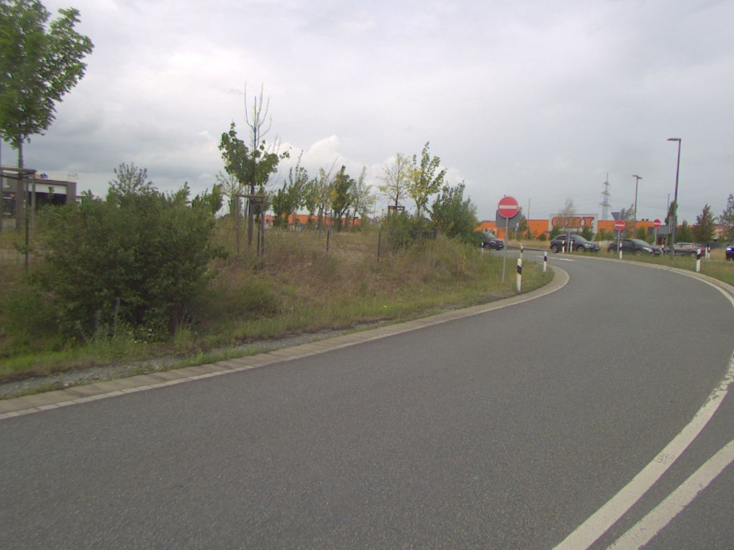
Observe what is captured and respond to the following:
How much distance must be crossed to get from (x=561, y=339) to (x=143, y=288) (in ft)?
23.6

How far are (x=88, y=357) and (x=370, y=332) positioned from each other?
472cm

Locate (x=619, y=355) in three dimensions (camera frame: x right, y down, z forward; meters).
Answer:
(3.57, 1.09, 8.02)

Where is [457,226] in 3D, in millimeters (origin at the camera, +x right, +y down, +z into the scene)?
(5927, -3069, 36509)

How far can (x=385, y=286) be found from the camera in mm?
17865

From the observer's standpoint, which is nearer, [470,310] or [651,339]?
[651,339]

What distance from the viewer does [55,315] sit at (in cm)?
888

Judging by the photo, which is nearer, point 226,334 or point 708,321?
point 226,334

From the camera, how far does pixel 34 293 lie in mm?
9765

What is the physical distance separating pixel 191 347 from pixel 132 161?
1099 inches

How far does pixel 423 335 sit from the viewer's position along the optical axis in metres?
9.75

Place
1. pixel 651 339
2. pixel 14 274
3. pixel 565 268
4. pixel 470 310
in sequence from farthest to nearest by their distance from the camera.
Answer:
pixel 565 268 → pixel 470 310 → pixel 14 274 → pixel 651 339

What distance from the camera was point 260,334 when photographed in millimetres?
9885

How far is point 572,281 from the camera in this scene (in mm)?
21664

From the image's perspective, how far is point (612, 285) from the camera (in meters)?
19.5

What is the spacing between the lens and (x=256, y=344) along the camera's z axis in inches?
353

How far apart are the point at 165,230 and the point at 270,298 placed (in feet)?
13.5

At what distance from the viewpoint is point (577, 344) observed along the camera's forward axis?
8928 mm

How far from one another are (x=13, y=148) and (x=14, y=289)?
554 centimetres

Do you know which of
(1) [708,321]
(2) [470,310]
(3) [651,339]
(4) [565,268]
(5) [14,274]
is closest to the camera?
(3) [651,339]

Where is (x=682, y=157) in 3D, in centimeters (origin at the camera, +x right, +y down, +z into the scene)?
(1864, -670, 3318)

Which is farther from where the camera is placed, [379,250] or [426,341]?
[379,250]

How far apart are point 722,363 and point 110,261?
916 centimetres
